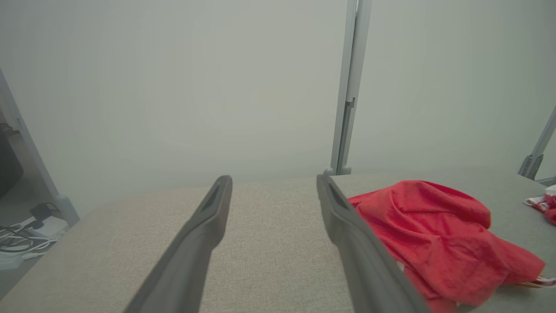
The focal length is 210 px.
[request] Pixel <278, 214> and pixel <112, 108>: which of them is farther from the lens? Format: JSON
[reply] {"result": "pixel <112, 108>"}
[request] Could you tell me how far apart the garment located at <438, 239> and pixel <112, 108> really are? Use centimeters. Format: JSON
[reply] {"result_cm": 81.7}
[request] Tell me if the garment located at <438, 239> is nearer to the camera than 50 cm. Format: JSON
[reply] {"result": true}
[request] depth of pixel <117, 100>
Use centimeters. Format: JSON
[reply] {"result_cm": 61.4}
[request] Please tell me the depth of pixel <117, 85> as seen from the camera. Use centimeters. Format: JSON
[reply] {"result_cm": 59.8}
[request] How far away does pixel <198, 273> sit from the point where this was shot? Use centimeters. Format: JSON
[reply] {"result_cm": 6.6}
[request] Find the distance between pixel <495, 95> and the camera. Use centimeters. Format: JSON
[reply] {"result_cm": 80.1}
